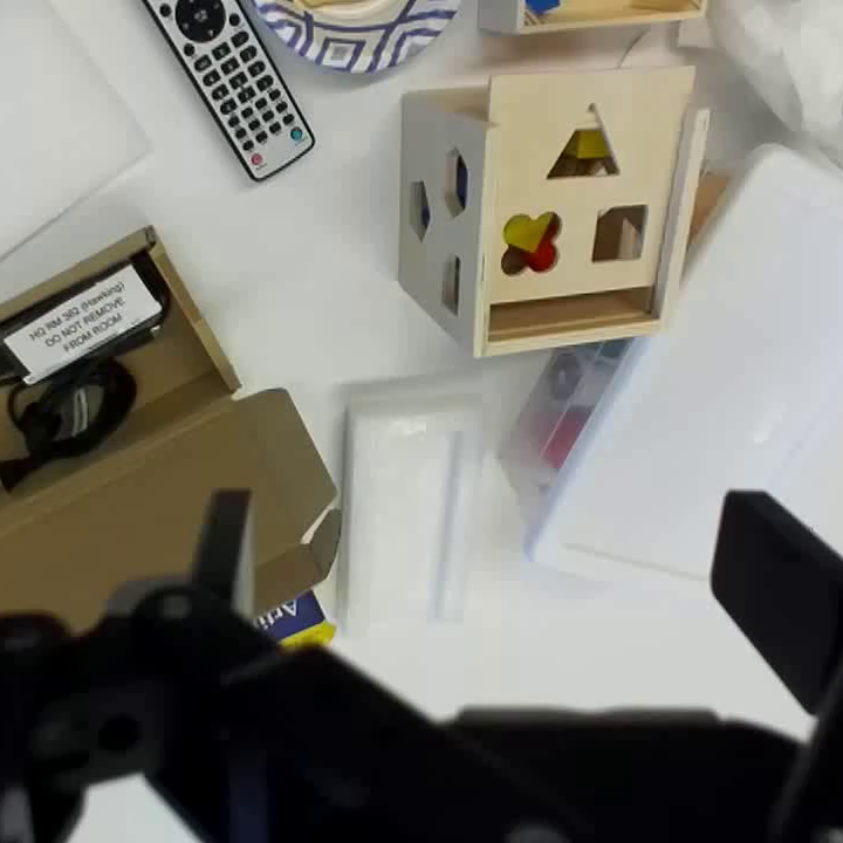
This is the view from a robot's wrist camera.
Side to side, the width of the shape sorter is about 0.19 m.
